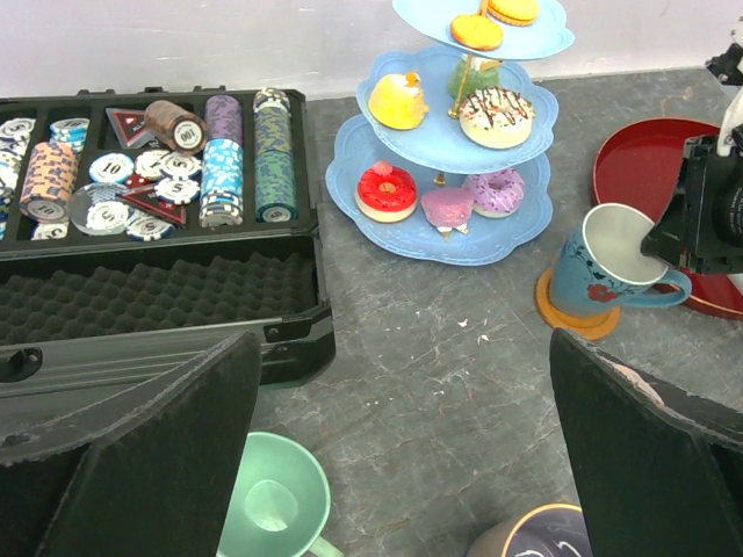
Is the pale-blue three-tier stand at pixel [431, 150] on the gripper's right or left side? Tell me briefly. -> Right, no doubt.
What's the left-right separation from the fingertips to the green mug at pixel [280, 496]? Tell me briefly. -> 9.9 centimetres left, more or less.
is the white-and-blue mug at pixel [605, 275] more right than the gripper fingers
Reply YES or NO. -> YES
From the tips of the fingers, how far forward along the approach axis is the white-and-blue mug at pixel [605, 275]? Tell me briefly. -> Something like 18.5 centimetres.
Please tell me the depth of the pale-blue three-tier stand at pixel [431, 150] as seen from the camera. Tell me briefly. -> Around 47.1 centimetres.
